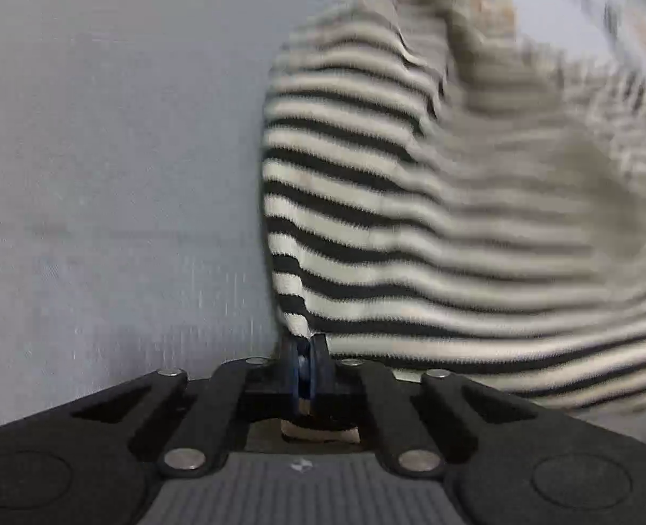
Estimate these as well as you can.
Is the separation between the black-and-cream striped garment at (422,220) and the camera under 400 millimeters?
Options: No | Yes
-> Yes
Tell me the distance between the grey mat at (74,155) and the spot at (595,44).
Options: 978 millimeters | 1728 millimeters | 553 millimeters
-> 553 millimeters
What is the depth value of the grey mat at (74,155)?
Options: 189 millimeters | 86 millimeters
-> 189 millimeters
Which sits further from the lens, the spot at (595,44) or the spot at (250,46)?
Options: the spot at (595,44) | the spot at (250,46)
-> the spot at (595,44)
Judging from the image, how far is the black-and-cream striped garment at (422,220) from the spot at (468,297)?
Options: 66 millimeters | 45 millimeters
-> 45 millimeters
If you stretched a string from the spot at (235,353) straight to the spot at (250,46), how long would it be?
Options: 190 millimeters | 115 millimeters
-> 190 millimeters
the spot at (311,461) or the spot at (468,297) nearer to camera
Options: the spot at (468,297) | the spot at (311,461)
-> the spot at (311,461)
